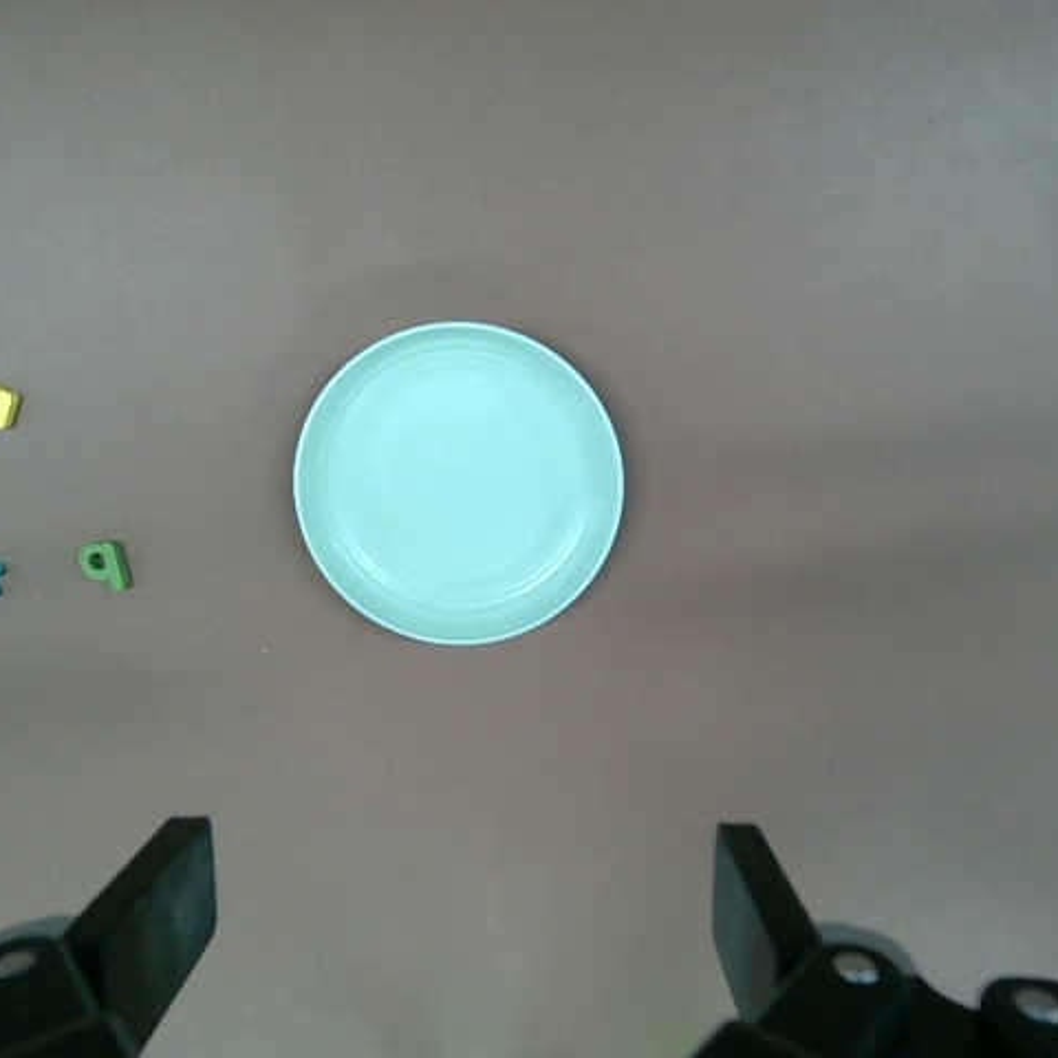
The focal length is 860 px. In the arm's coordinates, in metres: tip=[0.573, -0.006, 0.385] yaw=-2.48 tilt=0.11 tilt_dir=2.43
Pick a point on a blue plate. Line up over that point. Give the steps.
Blue plate: pixel (457, 474)
Going straight down, the gripper lands at: (491, 494)
Offset right in the image ≈ -0.020 m
Offset up in the image ≈ 0.013 m
Image right, in the arm's axes = (cos(yaw), sin(yaw)) = (cos(-2.48), sin(-2.48)) = (-0.789, -0.614)
Image up, in the arm's axes = (-sin(yaw), cos(yaw)) = (0.614, -0.789)
Move = offset right · image right + offset up · image up = -0.020 · (-0.789, -0.614) + 0.013 · (0.614, -0.789) = (0.024, 0.002) m
Goal = tip + move = (0.573, -0.006) + (0.024, 0.002) = (0.597, -0.004) m
Length of the move = √(0.024² + 0.002²) = 0.024 m
Lined up before the move (within 0.02 m)? 0.024 ≥ 0.02, so no
